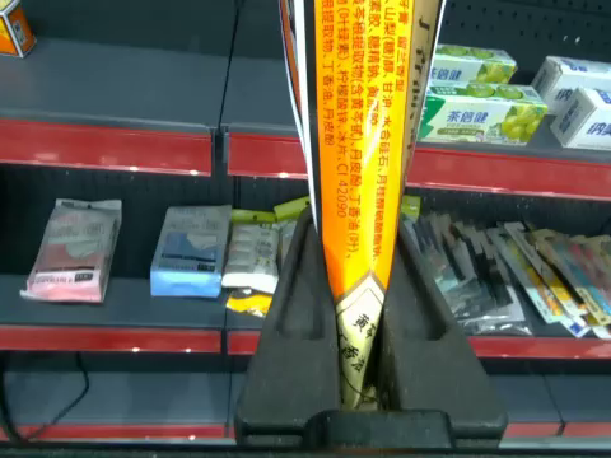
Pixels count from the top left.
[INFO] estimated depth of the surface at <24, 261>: 762 mm
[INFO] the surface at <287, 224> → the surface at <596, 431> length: 1022 mm
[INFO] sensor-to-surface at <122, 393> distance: 1010 mm
